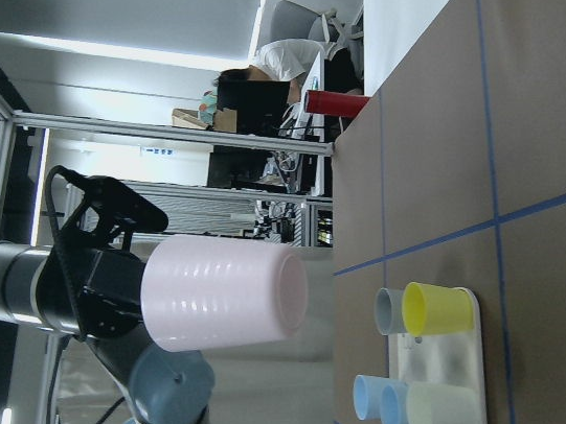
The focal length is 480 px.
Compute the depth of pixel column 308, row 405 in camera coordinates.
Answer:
The distance between the lens and pixel column 308, row 405 is 183.7 cm.
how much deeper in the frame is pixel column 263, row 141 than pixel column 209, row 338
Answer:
Seen from the camera, pixel column 263, row 141 lies further off than pixel column 209, row 338 by about 109.3 cm.
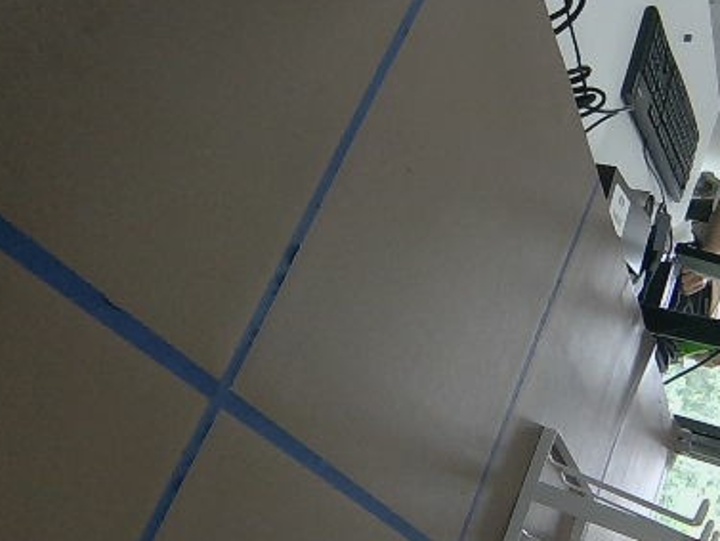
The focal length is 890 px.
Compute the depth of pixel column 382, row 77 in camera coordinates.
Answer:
The distance between the lens and pixel column 382, row 77 is 51.7 cm.
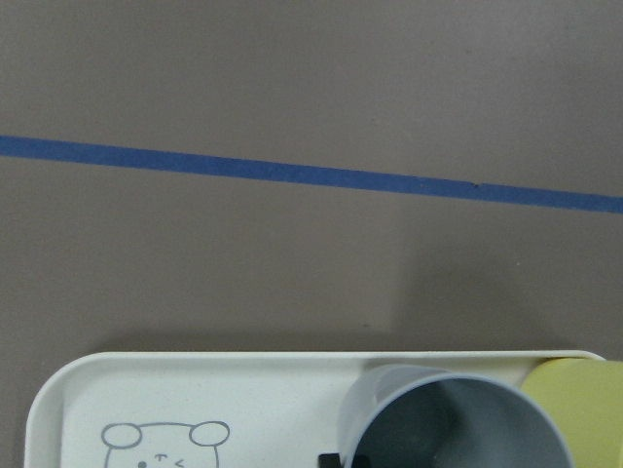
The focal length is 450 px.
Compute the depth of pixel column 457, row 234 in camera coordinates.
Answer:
The distance between the lens and pixel column 457, row 234 is 25.0 cm.
